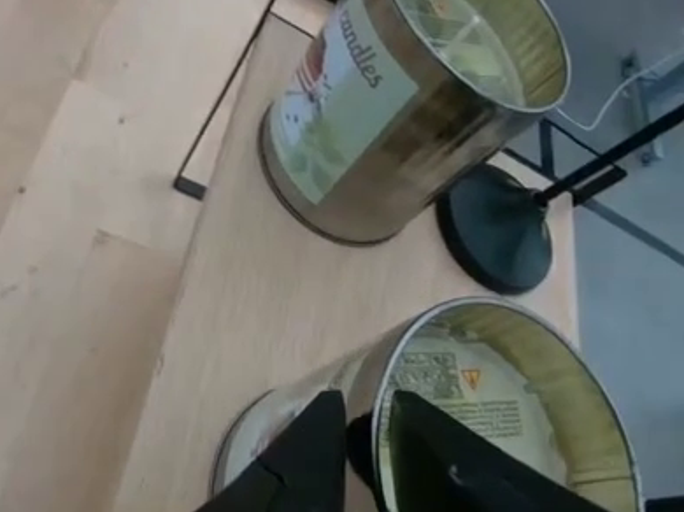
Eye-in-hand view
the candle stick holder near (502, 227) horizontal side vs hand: Right.
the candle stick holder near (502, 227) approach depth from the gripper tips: 16.8 centimetres.
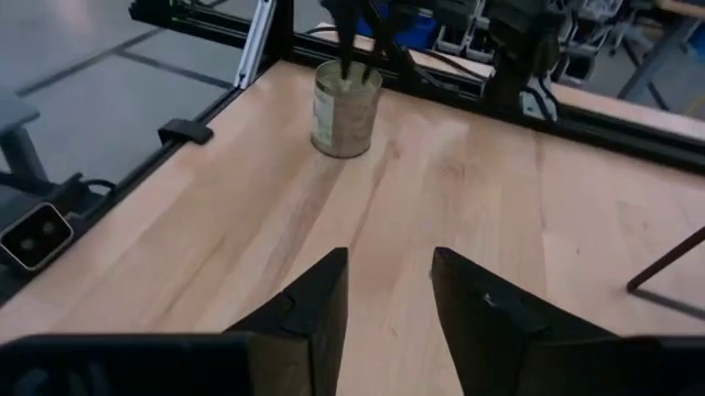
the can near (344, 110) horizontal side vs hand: Left.
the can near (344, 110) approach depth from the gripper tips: 30.8 centimetres.
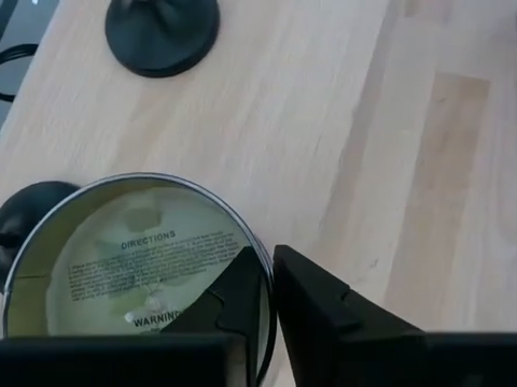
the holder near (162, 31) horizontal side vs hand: Left.
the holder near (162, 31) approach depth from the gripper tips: 11.4 centimetres.
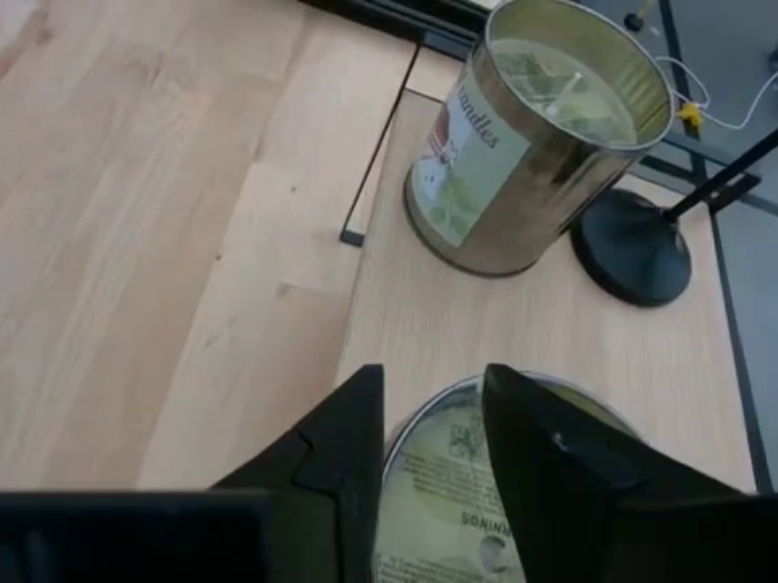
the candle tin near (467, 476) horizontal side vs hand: Right.
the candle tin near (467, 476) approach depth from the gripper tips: 6.6 centimetres.
